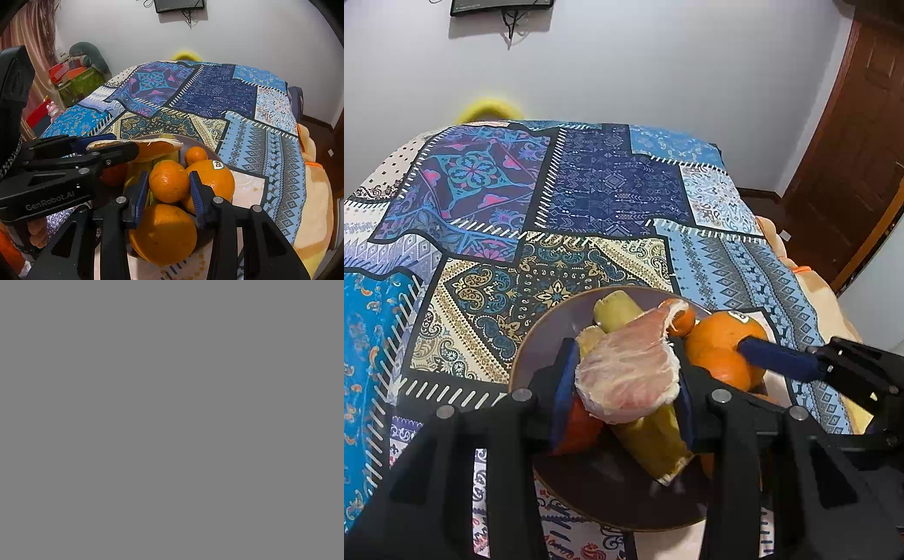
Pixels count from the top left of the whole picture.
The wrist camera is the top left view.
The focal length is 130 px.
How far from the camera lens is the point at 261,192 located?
0.478 ft

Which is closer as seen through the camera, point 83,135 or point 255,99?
point 83,135

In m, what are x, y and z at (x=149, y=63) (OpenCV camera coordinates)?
(-0.074, -0.313, 0.457)

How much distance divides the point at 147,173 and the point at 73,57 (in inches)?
70.35

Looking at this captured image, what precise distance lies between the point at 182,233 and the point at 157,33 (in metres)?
1.331

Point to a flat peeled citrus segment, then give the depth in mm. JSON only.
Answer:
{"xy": [150, 146], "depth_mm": 137}

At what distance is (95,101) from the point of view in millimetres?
371

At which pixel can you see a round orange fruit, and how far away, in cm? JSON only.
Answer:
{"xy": [168, 182], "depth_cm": 11.2}

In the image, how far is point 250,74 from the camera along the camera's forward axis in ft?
1.066

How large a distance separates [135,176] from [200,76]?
37.6 centimetres

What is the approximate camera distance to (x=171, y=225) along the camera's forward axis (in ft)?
0.304

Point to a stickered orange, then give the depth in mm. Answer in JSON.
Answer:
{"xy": [215, 174], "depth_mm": 127}

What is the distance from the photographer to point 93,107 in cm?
34.6

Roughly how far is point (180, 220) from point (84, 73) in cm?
159.2

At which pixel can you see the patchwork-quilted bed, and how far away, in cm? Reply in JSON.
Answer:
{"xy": [215, 94], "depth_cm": 32.1}

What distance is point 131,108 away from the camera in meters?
0.331

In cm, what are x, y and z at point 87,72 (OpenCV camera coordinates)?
(-89.6, -78.3, 112.4)

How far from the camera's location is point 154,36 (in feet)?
3.026

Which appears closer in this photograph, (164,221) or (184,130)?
(164,221)

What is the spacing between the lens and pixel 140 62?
3.803 ft

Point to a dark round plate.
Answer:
[194,143]

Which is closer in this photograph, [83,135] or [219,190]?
[219,190]
